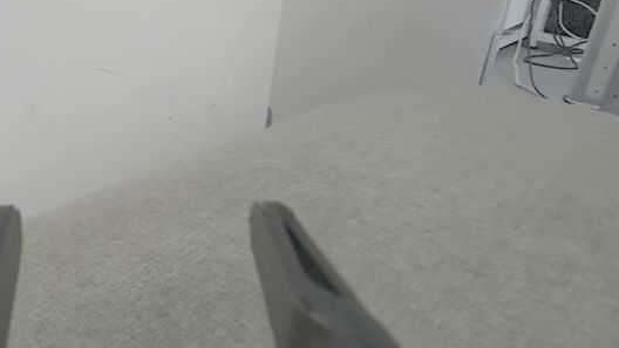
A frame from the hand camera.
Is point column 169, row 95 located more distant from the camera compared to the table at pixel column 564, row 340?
Yes
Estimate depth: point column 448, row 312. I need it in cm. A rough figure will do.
I'd say 25 centimetres.
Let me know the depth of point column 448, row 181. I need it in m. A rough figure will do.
About 0.37 metres.
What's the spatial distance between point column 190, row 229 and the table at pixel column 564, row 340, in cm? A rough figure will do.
Roughly 16 centimetres in a straight line.
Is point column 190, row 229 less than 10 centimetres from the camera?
No
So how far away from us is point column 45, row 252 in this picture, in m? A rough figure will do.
0.25 metres, roughly.
